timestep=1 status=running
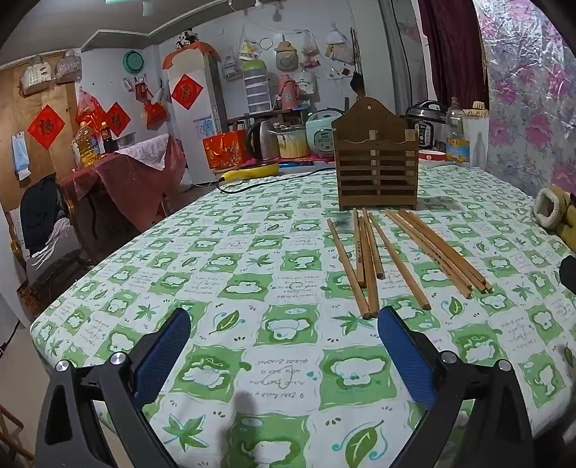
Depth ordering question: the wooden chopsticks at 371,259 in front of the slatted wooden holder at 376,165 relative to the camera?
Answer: yep
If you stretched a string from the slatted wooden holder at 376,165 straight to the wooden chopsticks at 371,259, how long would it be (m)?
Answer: 0.188 m
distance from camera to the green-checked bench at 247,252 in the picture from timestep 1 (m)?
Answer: 0.279 m
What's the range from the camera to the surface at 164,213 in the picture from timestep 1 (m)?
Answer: 1.831 m
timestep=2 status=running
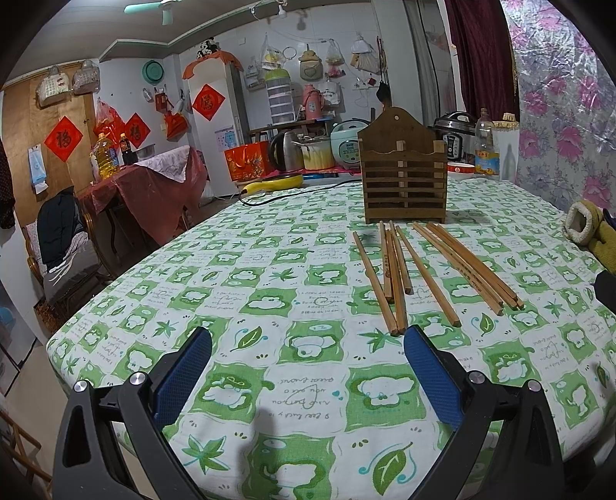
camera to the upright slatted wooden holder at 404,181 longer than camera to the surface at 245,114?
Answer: nope
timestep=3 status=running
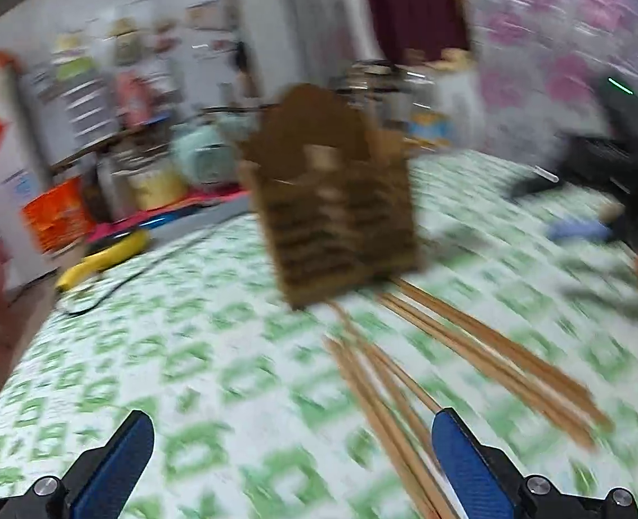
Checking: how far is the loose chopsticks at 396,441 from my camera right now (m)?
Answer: 0.166 m
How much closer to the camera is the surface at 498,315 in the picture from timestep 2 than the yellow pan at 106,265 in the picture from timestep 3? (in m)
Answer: 0.438 m
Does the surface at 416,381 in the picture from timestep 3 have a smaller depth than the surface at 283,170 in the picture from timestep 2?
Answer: yep
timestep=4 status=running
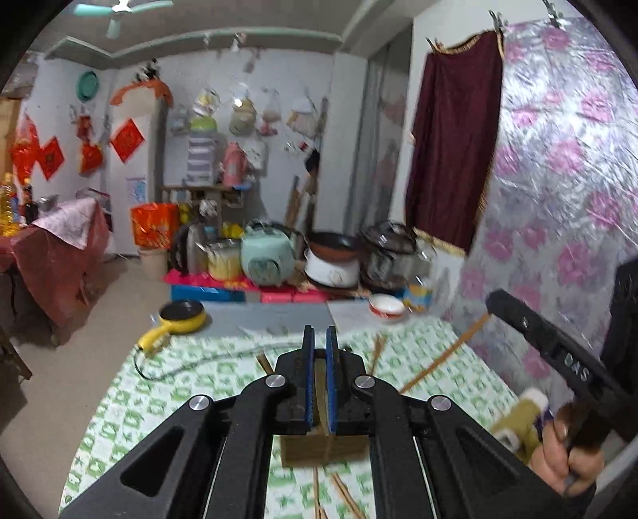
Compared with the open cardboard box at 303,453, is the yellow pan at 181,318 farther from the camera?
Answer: yep
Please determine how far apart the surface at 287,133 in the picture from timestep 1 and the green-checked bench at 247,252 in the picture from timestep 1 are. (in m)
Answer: 0.935 m
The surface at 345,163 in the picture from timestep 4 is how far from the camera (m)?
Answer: 2.136 m
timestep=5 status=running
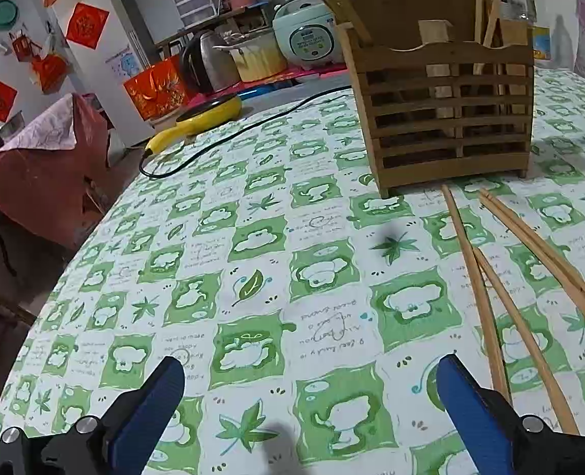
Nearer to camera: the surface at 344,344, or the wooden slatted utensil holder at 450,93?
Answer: the surface at 344,344
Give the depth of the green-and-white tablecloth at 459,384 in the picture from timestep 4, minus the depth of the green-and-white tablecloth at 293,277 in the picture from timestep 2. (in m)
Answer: 0.257 m
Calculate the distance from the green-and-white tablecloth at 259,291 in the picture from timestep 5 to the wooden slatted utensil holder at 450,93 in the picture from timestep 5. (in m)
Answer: 0.193 m
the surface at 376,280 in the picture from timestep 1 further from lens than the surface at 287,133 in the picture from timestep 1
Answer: nope
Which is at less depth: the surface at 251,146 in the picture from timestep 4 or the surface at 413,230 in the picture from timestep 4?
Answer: the surface at 413,230 in the picture from timestep 4
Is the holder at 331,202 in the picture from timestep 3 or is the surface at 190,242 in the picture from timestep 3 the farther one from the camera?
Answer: the surface at 190,242 in the picture from timestep 3
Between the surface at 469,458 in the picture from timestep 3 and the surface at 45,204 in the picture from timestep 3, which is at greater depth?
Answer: the surface at 45,204 in the picture from timestep 3
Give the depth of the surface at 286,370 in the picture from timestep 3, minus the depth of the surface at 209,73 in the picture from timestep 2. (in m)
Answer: -1.512 m
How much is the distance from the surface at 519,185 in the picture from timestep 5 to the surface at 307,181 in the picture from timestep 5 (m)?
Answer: 0.191 m
